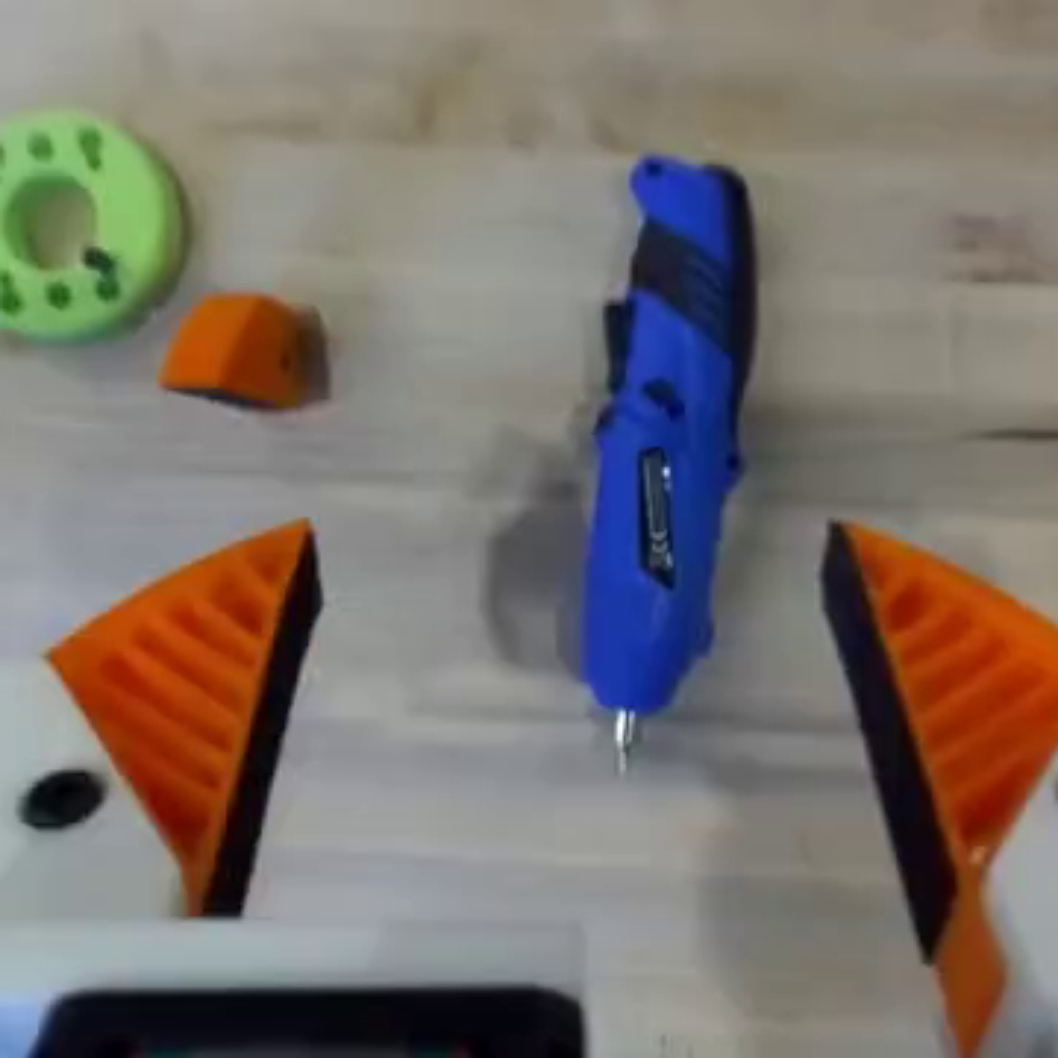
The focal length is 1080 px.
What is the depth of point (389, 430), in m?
0.422
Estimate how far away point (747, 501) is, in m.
0.418
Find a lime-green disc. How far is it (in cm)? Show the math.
Position in the image: (57, 160)
Edge pixels: (63, 113), (63, 339)
Size in the image = 339 - 113 = 226 px
Actual size ≈ 8.6 cm
Depth = focal length · actual size / size in the image = 1080 · 8.6 / 226 = 41.1 cm
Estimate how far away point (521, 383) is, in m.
0.420
